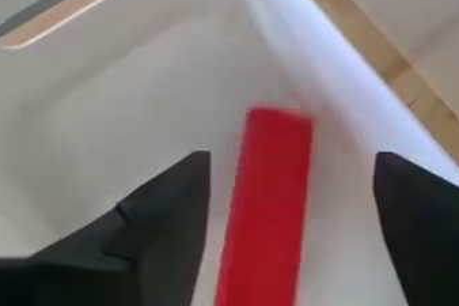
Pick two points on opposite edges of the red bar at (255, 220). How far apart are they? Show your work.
Physical span ≈ 3.2 cm
Edges: (228, 217), (303, 226)
Span in pixels = √((303 − 228)² + (226 − 217)²) = 76 px
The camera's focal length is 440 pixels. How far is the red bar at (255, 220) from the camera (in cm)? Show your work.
Depth = focal length × physical span ÷ span in pixels = 440 × 3.2 ÷ 76 = 18.5 cm
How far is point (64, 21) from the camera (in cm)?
17.8
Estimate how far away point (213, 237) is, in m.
0.20
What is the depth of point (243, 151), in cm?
19.6
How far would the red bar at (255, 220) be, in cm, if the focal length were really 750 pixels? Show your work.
Depth = focal length × physical span ÷ span in pixels = 750 × 3.2 ÷ 76 = 31.6 cm
